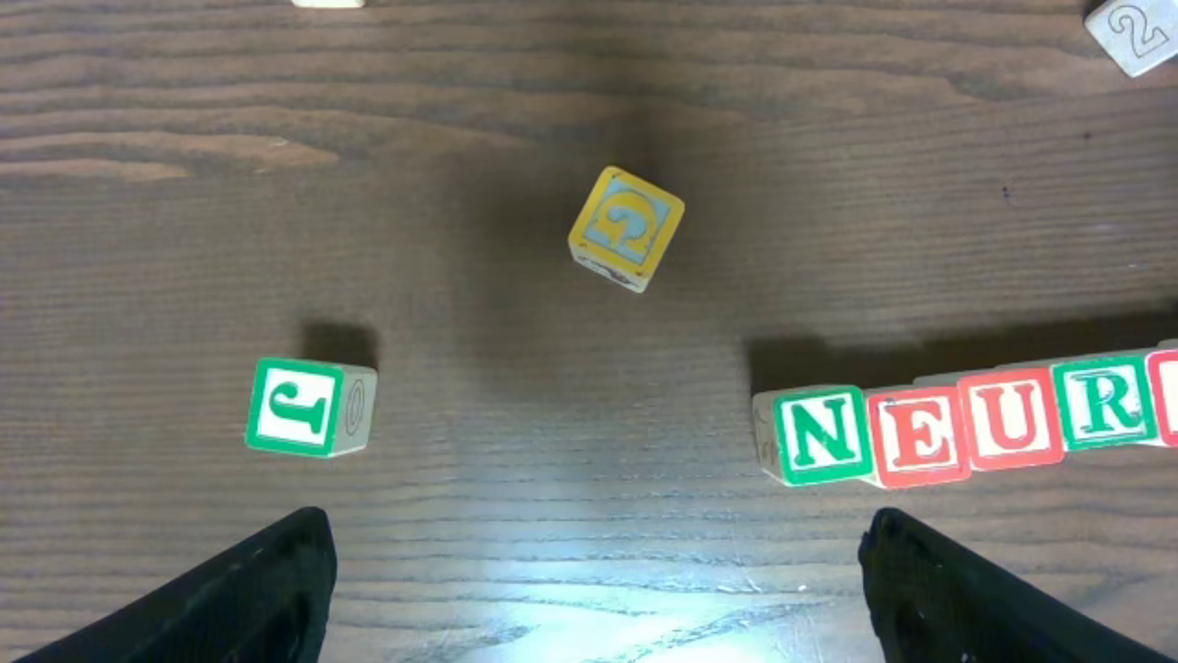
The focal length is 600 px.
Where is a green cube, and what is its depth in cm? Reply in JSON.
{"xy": [1101, 385], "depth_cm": 19.0}
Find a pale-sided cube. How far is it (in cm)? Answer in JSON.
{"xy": [313, 402], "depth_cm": 19.6}
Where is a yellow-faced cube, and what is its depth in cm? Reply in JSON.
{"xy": [628, 221], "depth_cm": 19.8}
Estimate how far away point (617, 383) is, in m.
0.224
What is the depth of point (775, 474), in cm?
20.0
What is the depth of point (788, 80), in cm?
23.2
